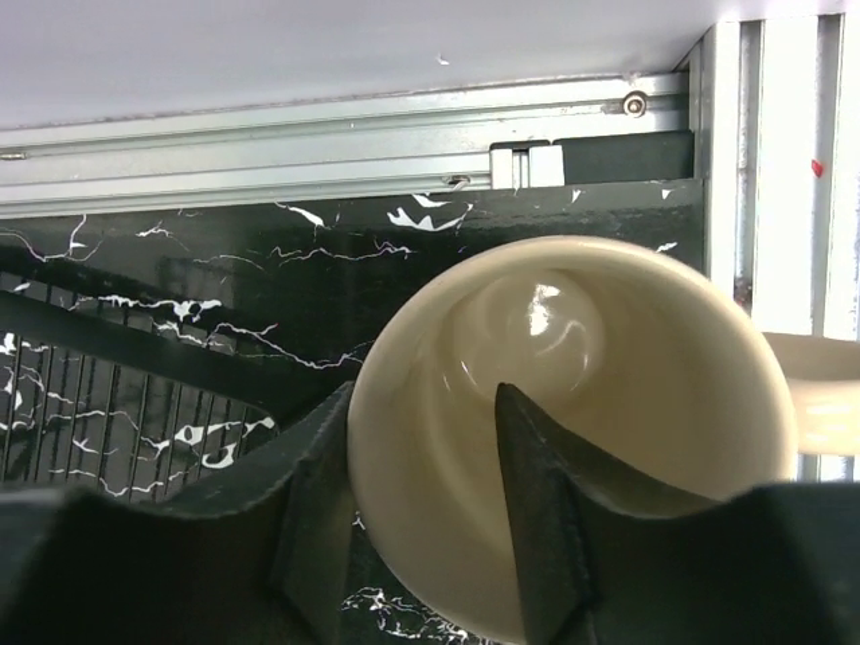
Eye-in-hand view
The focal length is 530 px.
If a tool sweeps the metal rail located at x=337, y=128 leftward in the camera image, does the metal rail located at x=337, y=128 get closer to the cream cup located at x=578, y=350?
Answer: no
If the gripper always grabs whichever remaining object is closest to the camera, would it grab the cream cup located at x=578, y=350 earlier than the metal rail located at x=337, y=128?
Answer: yes
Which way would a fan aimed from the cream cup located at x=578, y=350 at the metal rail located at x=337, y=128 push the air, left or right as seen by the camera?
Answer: left
